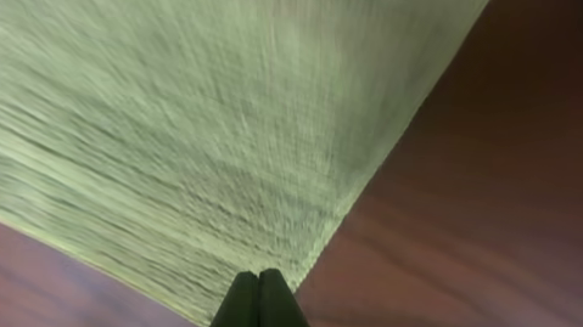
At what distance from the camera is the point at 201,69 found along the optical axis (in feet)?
0.42

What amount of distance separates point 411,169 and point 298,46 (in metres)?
0.06

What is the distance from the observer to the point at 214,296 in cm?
16.1

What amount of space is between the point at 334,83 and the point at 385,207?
4.8 centimetres

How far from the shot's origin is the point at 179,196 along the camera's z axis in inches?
5.73

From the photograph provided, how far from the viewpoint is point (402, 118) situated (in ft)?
0.44

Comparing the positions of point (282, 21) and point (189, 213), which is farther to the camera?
point (189, 213)

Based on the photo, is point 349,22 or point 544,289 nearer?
point 349,22

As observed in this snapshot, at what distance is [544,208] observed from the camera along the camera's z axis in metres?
0.14

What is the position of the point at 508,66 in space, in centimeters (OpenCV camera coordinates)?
(6.6, -3.0, 12.6)

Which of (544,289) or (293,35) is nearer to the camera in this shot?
(293,35)

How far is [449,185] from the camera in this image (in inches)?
5.55

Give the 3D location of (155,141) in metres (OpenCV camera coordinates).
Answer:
(-0.049, -0.008, 0.138)

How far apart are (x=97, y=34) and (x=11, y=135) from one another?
54mm

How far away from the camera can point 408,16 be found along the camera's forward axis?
122 mm

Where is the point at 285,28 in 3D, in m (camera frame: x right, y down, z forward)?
(-0.002, -0.042, 0.123)

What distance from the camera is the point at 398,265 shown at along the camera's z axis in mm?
153

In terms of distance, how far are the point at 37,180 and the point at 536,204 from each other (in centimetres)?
18.3

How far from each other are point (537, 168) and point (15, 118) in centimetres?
18.4

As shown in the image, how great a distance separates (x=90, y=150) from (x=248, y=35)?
0.238ft

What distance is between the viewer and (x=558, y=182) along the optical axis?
0.457ft
